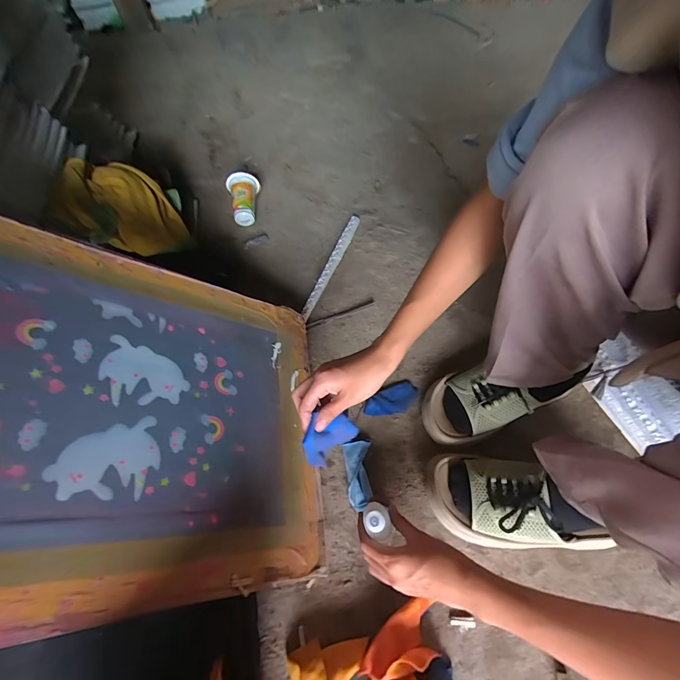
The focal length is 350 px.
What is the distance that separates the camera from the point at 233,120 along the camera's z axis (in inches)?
40.43

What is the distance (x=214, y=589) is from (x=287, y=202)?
71.1cm

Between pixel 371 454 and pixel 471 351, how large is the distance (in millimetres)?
240

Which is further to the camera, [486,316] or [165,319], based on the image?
[486,316]

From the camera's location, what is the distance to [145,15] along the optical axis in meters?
1.251

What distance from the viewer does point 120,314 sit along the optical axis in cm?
39.5

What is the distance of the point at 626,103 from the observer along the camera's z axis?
7.33 inches

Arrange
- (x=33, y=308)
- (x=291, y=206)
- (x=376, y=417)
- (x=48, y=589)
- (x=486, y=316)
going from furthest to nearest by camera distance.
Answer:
(x=291, y=206) > (x=486, y=316) > (x=376, y=417) > (x=33, y=308) > (x=48, y=589)

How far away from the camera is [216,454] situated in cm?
39.1

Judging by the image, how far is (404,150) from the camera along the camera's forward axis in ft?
2.968

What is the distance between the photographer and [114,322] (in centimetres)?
38.8

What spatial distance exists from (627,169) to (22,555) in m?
0.476

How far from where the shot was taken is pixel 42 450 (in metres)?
0.300

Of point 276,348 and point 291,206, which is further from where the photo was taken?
point 291,206

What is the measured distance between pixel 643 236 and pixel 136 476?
0.442m

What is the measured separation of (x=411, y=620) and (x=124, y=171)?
2.603ft

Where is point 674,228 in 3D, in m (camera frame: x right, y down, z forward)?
(0.190, -0.063, 0.198)

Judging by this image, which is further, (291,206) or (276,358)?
(291,206)

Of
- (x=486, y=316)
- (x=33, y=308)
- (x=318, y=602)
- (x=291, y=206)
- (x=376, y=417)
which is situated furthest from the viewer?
(x=291, y=206)

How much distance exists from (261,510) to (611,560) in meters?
0.428

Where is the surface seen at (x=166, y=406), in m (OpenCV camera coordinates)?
(-0.190, 0.073, 0.382)

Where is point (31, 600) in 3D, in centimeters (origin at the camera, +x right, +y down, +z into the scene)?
(-22.7, 19.2, 25.6)

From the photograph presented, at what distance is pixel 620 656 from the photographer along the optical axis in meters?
0.238
